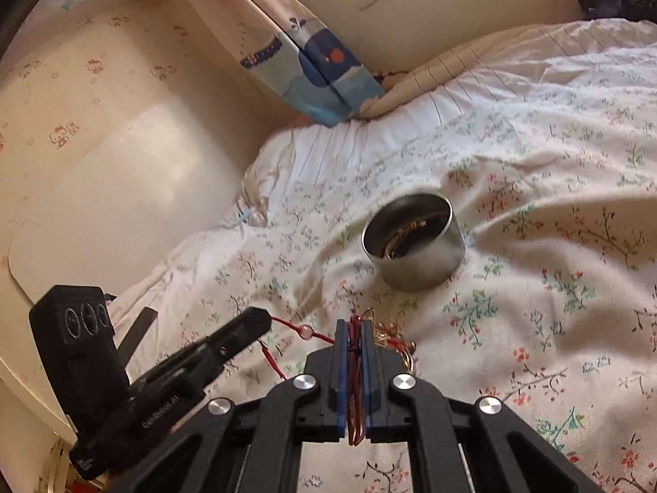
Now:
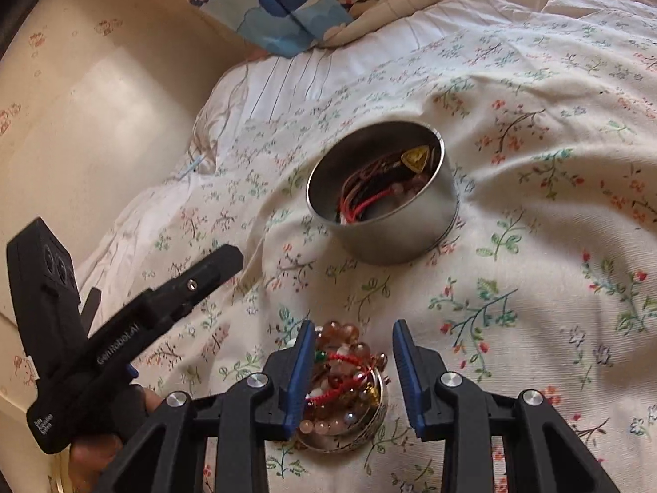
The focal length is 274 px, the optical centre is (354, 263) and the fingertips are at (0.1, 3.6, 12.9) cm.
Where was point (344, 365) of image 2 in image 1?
[388, 347]
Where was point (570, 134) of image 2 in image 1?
[536, 193]
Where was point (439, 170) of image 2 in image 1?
[449, 226]
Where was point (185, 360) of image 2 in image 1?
[243, 368]
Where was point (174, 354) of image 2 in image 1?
[233, 365]
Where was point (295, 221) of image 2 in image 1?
[348, 264]
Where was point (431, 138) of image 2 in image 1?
[445, 206]
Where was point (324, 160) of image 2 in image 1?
[373, 221]
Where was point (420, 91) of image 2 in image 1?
[440, 167]
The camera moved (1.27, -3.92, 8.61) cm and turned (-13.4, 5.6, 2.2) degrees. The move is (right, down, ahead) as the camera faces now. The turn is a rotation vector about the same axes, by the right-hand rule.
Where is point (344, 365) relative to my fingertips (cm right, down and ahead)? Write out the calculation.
Match in image 1: (388, 347)
Lens distortion: small
Without the rotation = (388, 347) rotated by (13.4, -5.6, -2.2) degrees = (362, 279)
Disparity in y = 279 - 365 = -86 px
Pixels from centre = 279 - 263 = 16 px
Depth = (focal length * move down - pixels from centre * move ahead) / disparity = (274 * (-3.92) - 16 * 8.61) / (-86) = (-1074.08 - 137.76) / (-86) = -1211.84 / (-86) = 14.1 cm
Right of the camera ~ -0.5 cm
Down from the camera ~ 5.5 cm
From the fingertips = (right, down, depth) - fingertips = (-0.5, 5.5, 14.1) - (0.1, 3.6, 12.9) = (-0.6, 1.9, 1.2) cm
Would closing now pinch that exact spot? no
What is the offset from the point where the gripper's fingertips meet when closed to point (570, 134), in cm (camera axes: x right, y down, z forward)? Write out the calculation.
Match in image 1: (536, 193)
Lens distortion: too large to triangulate
Depth by eye ~ 11.4 cm
Right of the camera ~ 13.2 cm
Down from the camera ~ -7.9 cm
From the fingertips = (right, down, depth) - fingertips = (13.2, -7.9, 11.4) - (0.1, 3.6, 12.9) = (13.1, -11.5, -1.5) cm
Would closing now pinch that exact spot? no
